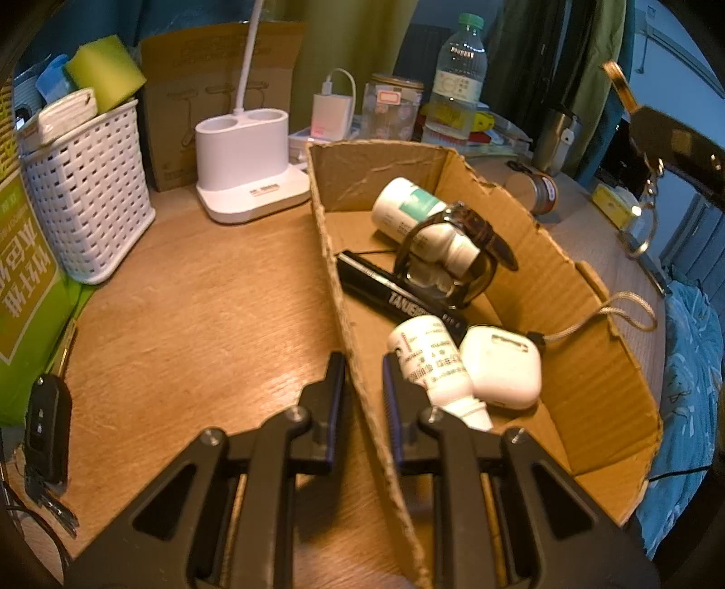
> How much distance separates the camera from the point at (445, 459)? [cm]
about 6.1 cm
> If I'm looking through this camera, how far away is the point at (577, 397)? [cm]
about 11.2 cm
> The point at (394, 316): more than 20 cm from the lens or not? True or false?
false
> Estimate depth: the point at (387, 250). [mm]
about 207 mm
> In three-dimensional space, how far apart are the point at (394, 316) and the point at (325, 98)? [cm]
about 26.3 cm
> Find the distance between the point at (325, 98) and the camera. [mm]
about 262 mm
